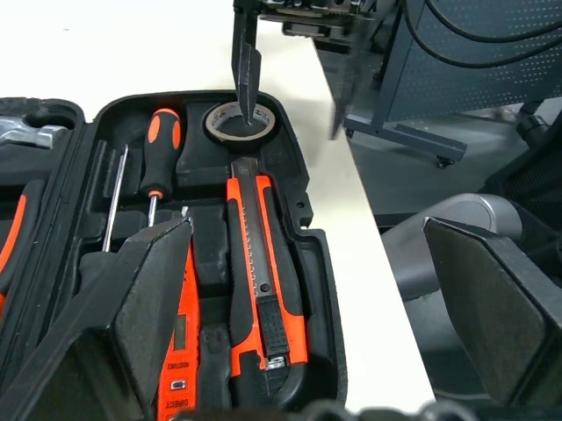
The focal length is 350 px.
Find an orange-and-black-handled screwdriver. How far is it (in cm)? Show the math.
Position in the image: (162, 140)
Edge pixels: (145, 166), (174, 168)
Size in the image = √((174 − 145)² + (168 − 166)²) = 29 px
Physical size ≈ 1.9 cm
Depth = focal length × physical size / size in the image = 350 × 1.9 / 29 = 22.9 cm
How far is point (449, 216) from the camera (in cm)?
40.0
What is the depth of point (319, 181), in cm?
25.3
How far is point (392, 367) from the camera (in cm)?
17.8
